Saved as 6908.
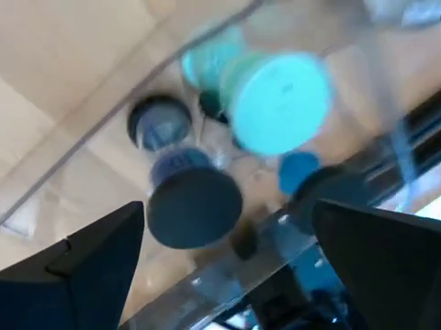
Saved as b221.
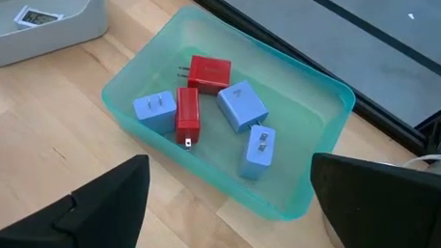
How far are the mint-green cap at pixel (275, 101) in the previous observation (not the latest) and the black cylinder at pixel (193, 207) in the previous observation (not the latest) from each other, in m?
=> Roughly 0.059 m
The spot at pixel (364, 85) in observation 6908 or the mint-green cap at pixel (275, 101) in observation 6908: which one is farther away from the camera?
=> The spot at pixel (364, 85) in observation 6908
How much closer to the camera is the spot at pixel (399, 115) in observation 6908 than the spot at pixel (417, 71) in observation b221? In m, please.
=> 1.330 m
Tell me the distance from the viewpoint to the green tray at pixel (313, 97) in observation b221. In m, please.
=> Roughly 0.433 m
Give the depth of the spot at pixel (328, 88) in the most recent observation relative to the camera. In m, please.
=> Roughly 0.406 m
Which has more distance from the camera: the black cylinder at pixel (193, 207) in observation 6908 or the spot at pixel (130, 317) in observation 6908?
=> The spot at pixel (130, 317) in observation 6908
